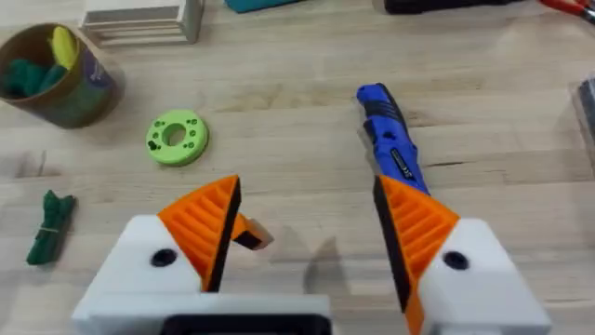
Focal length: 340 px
Depth of pixel (56, 220) minus depth of pixel (550, 302)?
Roughly 89mm.

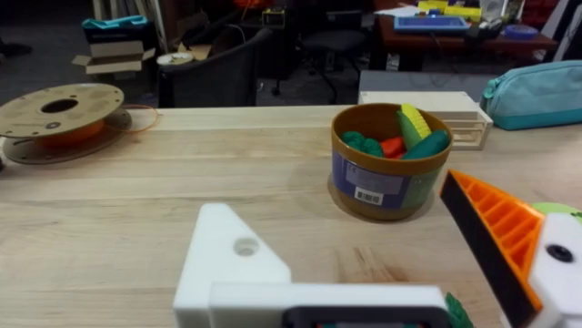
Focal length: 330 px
Depth of pixel (426, 86) minus depth of pixel (446, 119)?
Roughly 960mm.

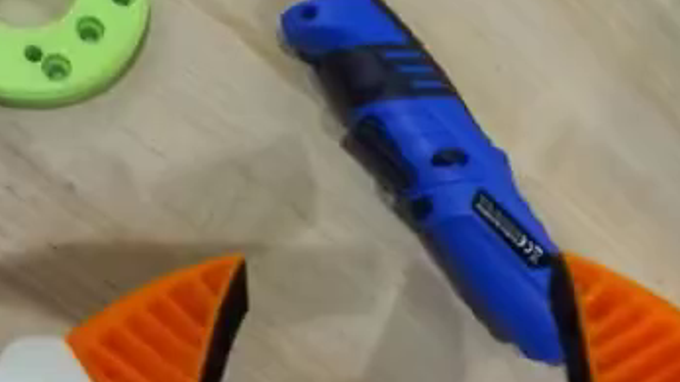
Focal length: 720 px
Depth of pixel (655, 253) minus depth of the blue screwdriver located at (430, 165)?
Roughly 88mm.

